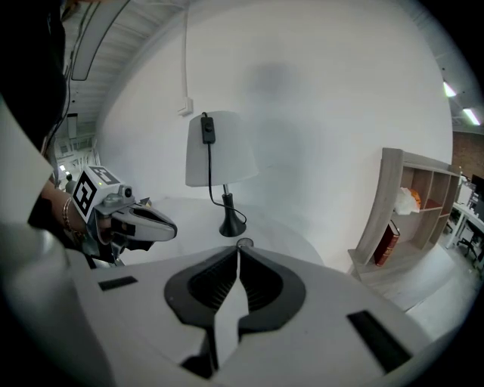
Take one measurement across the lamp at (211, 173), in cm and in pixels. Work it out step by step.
Real size ≈ 16.6 cm
Endpoints: (186, 172), (255, 175)
Apparent size = sqrt((255 - 186)^2 + (175 - 172)^2) = 69 px
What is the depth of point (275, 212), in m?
0.591
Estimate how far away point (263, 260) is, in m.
0.079
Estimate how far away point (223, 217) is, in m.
0.493
